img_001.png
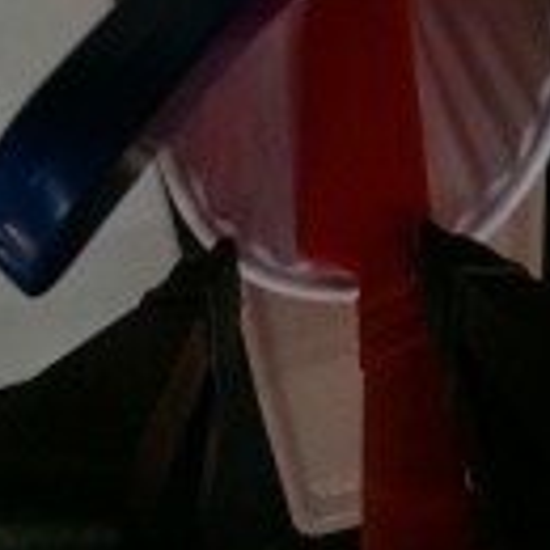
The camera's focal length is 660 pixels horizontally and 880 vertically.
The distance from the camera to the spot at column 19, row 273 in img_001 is 9.7 cm.
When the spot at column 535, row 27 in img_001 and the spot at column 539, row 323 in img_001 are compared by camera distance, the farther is the spot at column 535, row 27 in img_001.
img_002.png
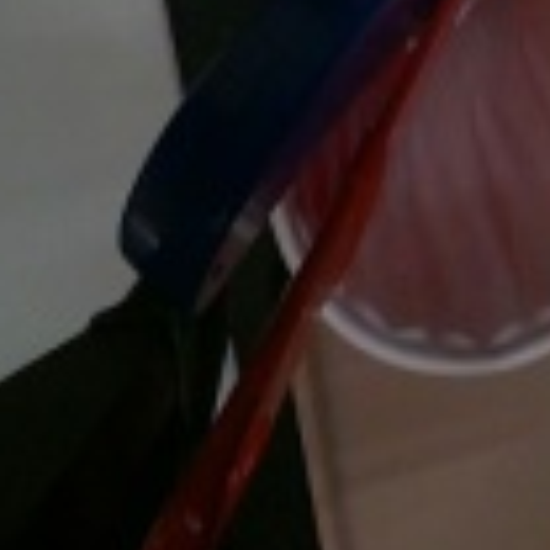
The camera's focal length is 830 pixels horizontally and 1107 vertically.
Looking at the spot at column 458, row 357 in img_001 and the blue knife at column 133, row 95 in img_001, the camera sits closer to the blue knife at column 133, row 95 in img_001.
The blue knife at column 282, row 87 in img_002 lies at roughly 12.0 cm from the camera.
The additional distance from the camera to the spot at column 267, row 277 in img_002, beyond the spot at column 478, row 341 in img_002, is 10.4 cm.
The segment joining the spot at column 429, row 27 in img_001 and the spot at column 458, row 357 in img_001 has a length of 10.7 cm.
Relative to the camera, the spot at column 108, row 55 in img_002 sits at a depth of 26.4 cm.
